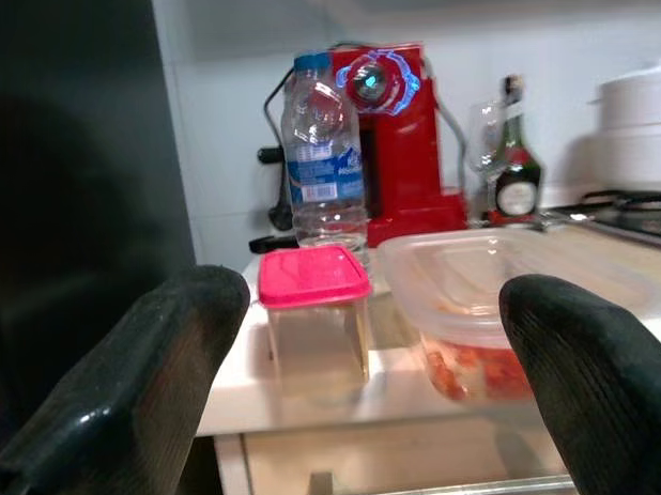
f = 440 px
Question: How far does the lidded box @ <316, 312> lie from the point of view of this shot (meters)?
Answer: 0.233 m

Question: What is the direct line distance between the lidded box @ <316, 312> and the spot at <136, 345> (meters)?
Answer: 0.172 m

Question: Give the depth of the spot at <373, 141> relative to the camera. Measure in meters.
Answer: 0.623 m

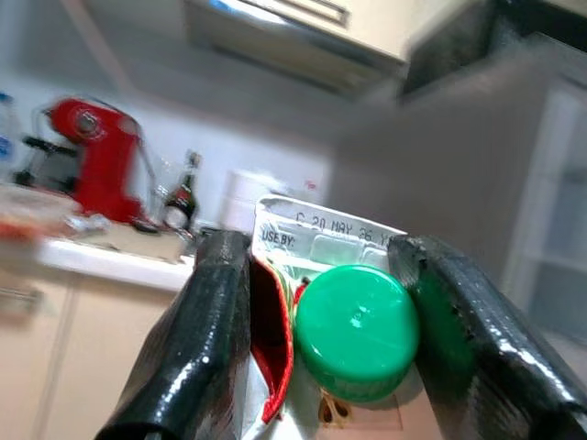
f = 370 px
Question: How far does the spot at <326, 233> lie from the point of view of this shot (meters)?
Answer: 0.107 m

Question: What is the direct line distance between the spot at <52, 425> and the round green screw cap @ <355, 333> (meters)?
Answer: 0.783 m

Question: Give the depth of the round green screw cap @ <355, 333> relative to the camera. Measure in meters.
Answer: 0.075 m

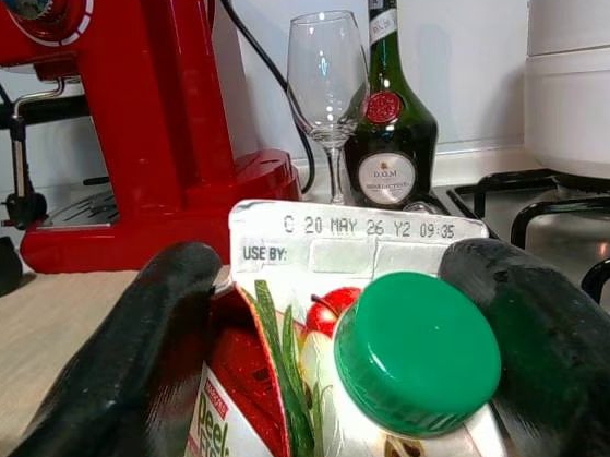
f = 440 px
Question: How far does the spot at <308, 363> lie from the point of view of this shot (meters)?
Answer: 0.080 m

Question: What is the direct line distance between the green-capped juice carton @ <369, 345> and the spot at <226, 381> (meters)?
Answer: 0.031 m

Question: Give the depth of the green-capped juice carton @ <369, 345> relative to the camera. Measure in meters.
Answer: 0.070 m

